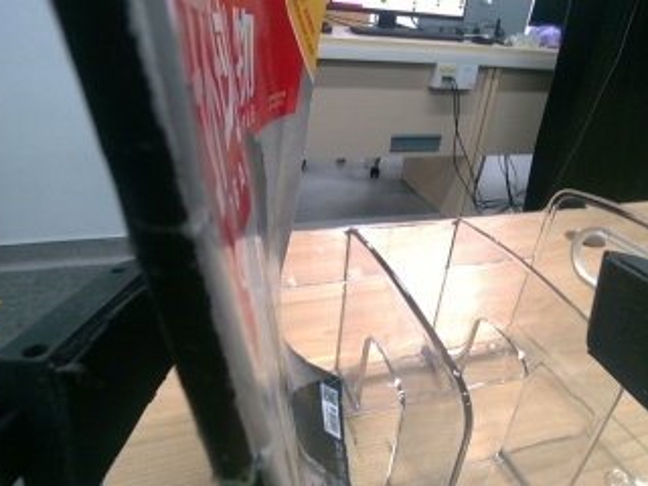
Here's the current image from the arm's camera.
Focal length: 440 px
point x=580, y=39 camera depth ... 1.34 m
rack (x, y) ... x=432, y=335
